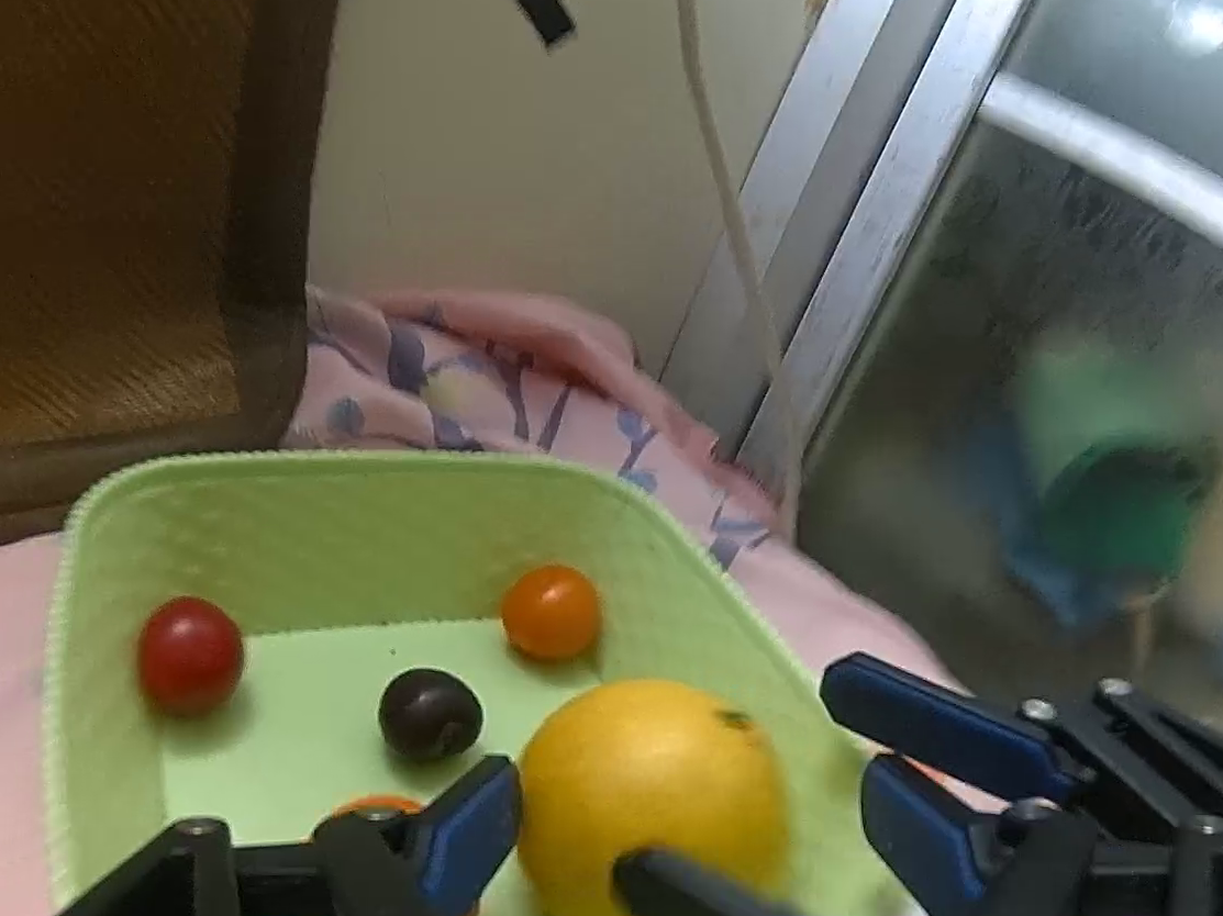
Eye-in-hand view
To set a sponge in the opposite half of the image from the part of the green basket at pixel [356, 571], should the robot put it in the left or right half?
right
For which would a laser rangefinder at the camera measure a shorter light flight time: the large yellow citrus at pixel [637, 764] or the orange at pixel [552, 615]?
the large yellow citrus
